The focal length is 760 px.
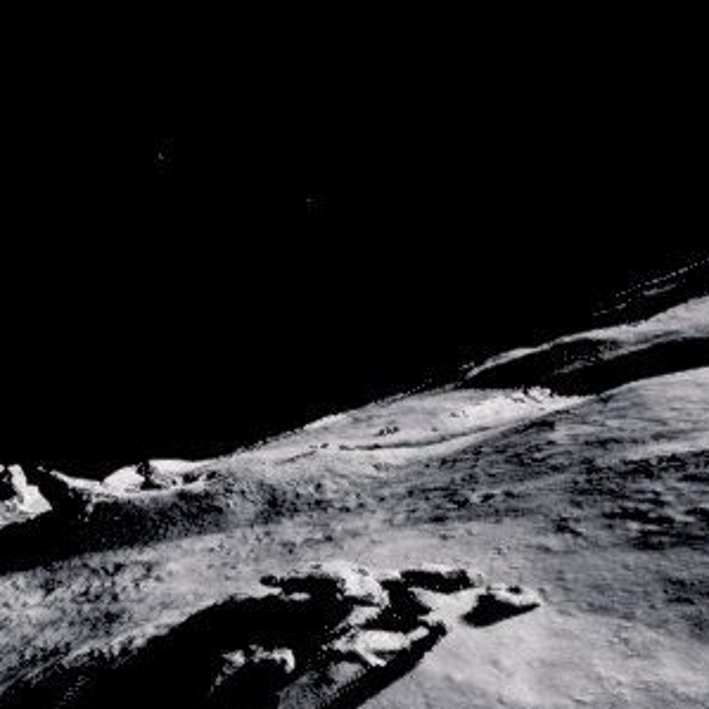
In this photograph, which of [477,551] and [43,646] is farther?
[43,646]

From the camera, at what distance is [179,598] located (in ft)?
80.6

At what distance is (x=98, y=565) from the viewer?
37292mm

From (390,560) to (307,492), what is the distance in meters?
20.7

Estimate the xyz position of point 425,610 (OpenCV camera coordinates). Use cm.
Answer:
(133, 486, 1364)

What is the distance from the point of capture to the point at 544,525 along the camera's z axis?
18.7m

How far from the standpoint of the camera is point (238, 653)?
12582 mm

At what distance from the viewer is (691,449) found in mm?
21587

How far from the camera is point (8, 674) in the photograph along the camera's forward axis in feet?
70.7

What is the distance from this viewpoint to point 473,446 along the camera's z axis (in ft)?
127

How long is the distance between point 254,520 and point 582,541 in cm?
2431

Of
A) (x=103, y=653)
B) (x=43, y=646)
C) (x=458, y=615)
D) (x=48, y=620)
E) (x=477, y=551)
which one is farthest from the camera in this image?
(x=48, y=620)

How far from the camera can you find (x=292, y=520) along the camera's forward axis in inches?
1384

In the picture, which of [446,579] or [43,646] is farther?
[43,646]

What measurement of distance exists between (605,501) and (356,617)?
7.92m

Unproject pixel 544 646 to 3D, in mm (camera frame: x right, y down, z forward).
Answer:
(3127, 4868, 11945)

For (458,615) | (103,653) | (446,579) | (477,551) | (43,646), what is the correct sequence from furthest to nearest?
(43,646), (477,551), (103,653), (446,579), (458,615)

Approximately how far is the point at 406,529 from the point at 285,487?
2027 cm

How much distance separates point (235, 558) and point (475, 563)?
1475 centimetres

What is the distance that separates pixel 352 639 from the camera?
10832 millimetres

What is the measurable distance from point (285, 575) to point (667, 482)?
9880 millimetres

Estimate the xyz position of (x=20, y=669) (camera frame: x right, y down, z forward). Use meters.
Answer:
(-9.93, 9.51, 21.68)
